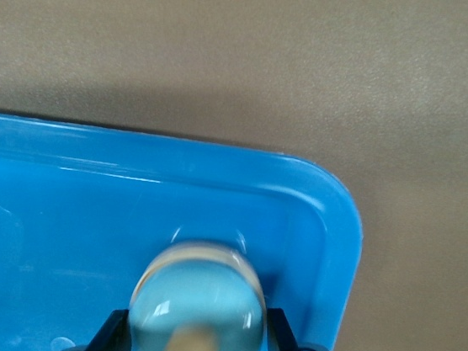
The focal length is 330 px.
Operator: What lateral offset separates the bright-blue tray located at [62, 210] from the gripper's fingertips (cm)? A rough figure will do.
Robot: left 7 cm
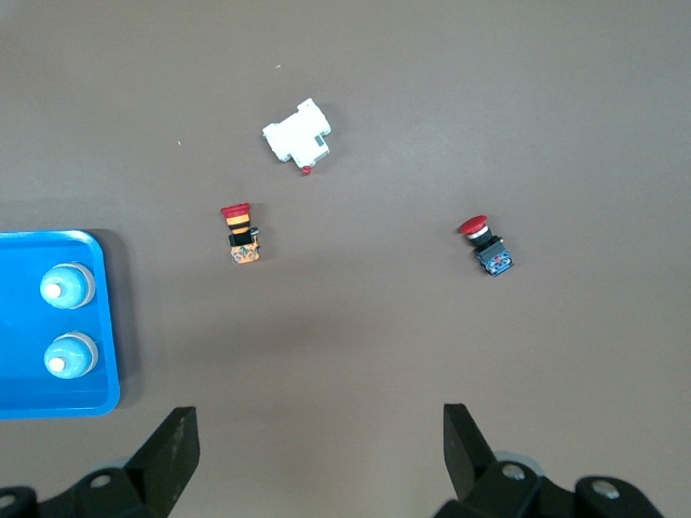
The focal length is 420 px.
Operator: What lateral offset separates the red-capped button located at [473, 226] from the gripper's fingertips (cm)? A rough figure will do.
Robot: right 18 cm
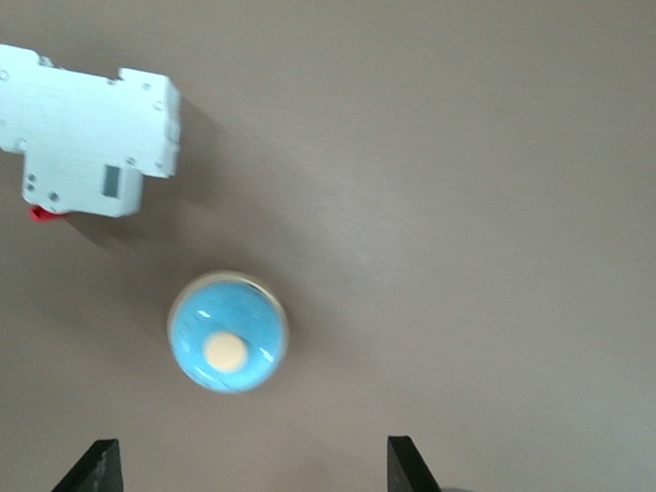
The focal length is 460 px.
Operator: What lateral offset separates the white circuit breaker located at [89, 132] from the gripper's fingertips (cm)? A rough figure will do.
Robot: left 8 cm
